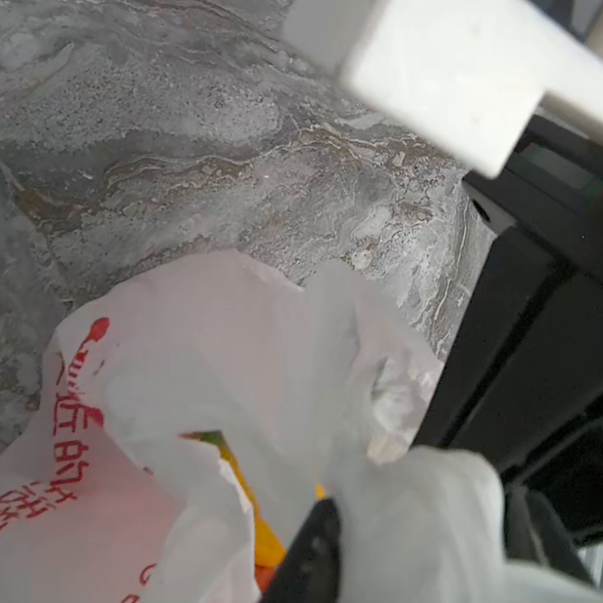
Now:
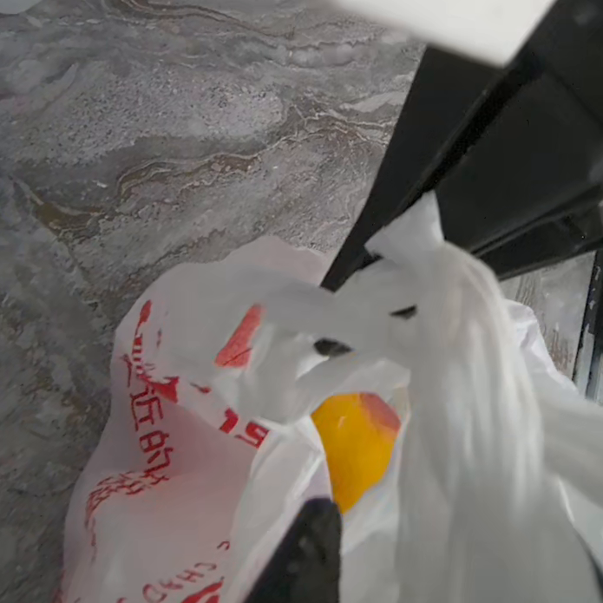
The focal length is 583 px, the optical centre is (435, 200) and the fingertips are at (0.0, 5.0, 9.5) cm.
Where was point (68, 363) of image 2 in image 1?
[36, 363]
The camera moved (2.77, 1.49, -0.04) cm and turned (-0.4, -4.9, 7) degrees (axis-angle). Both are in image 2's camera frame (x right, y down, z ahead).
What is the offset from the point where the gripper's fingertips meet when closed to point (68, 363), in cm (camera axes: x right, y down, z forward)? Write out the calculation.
In image 1: (36, 363)
Lens distortion: small
Corrected for the turn = (36, 363) rotated by (0.4, 4.9, -7) degrees = (127, 392)
Shift in x = 127 - 68 = 59 px
Pixels from centre = 127 - 435 = -308 px
Depth = (focal length * move right - pixels from centre * move ahead) / shift = (583 * 2.77 - (-308) * (-0.04)) / 59 = (1614.91 - 12.32) / 59 = 1602.59 / 59 = 27.2 cm
Right of the camera: about -17.2 cm
Down from the camera: about 7.1 cm
Offset = (right, down, depth) - fingertips = (-17.2, 7.1, 27.2) - (0.0, 5.0, 9.5) = (-17.2, 2.1, 17.7) cm
Between the fingers? no
